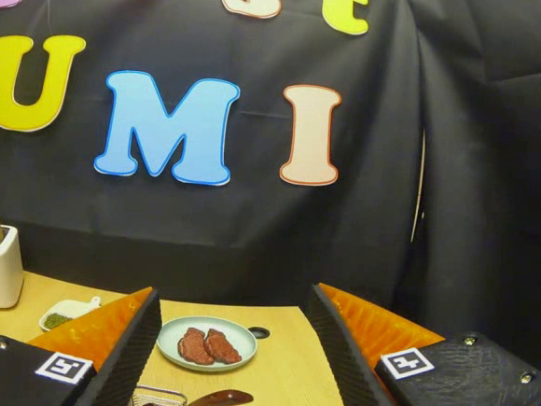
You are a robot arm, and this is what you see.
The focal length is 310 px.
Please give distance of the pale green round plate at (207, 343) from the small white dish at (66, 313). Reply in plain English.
The estimated distance from the small white dish at (66, 313) to the pale green round plate at (207, 343) is 31.4 cm.
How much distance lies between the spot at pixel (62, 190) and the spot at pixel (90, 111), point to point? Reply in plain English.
Straight-line distance, the spot at pixel (62, 190) to the spot at pixel (90, 111): 24.4 cm.
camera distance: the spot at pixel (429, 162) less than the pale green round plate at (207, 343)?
No
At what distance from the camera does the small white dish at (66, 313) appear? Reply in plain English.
The distance between the camera and the small white dish at (66, 313) comes out to 49.7 cm.
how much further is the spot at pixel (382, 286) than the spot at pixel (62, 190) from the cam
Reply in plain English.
Seen from the camera, the spot at pixel (382, 286) lies further off than the spot at pixel (62, 190) by about 21.7 cm.
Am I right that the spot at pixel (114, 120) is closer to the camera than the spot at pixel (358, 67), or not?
Yes
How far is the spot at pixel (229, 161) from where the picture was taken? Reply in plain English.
From the lens, the spot at pixel (229, 161) is about 72.4 cm away.
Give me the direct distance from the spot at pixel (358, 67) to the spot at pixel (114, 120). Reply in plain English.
From the spot at pixel (358, 67) to the spot at pixel (114, 120) it is 70.1 cm.
